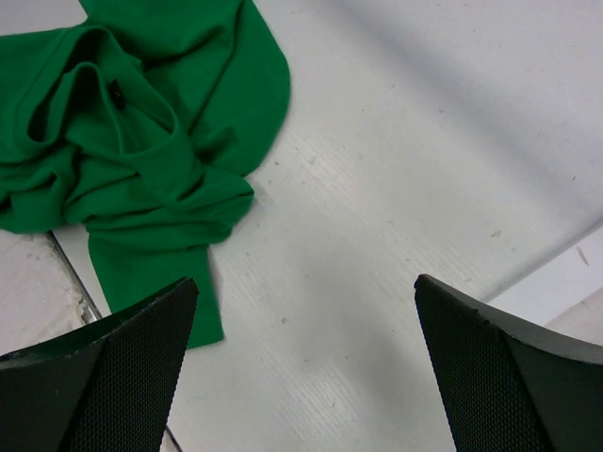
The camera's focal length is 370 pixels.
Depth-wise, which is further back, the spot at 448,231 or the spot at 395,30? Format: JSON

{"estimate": "spot at 395,30"}

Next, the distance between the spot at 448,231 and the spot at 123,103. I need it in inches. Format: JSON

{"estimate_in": 9.9}

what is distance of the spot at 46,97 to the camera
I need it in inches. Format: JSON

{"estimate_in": 10.2}

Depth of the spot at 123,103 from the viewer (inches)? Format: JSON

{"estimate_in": 10.6}

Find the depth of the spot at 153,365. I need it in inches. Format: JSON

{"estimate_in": 4.2}

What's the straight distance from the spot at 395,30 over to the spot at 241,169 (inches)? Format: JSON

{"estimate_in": 6.7}

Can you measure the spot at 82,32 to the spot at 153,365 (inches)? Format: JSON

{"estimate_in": 10.9}

